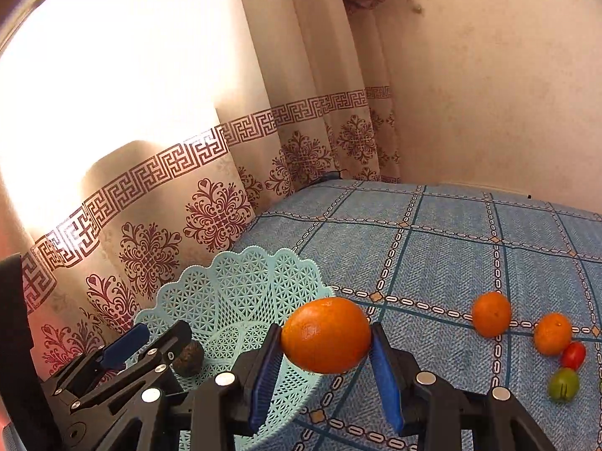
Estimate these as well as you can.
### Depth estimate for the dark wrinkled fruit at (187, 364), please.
The dark wrinkled fruit at (187, 364) sits about 201 millimeters away.

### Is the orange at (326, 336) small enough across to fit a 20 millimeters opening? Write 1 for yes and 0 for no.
0

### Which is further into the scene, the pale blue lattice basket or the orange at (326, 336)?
The pale blue lattice basket, I'd say.

